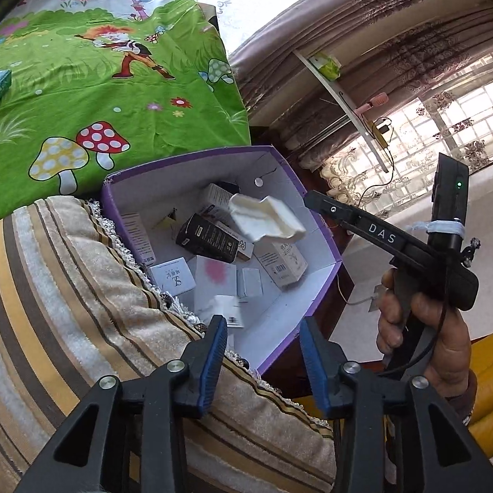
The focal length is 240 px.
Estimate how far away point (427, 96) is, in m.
0.983
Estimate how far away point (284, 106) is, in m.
1.364
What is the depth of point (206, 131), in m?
0.293
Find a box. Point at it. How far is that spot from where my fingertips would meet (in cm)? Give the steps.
Where the fingertips would meet: at (261, 321), depth ≈ 13.1 cm
Box: at (173, 277), depth ≈ 22.1 cm
Ahead = object depth - fingertip depth = 22.1 - 13.1 = 9.0 cm
Right of the fingertips ≈ -8.6 cm
Down from the fingertips ≈ -1.7 cm
Distance = sqrt(ahead^2 + right^2 + down^2) = sqrt(9.0^2 + (-8.6)^2 + (-1.7)^2) = 12.6 cm
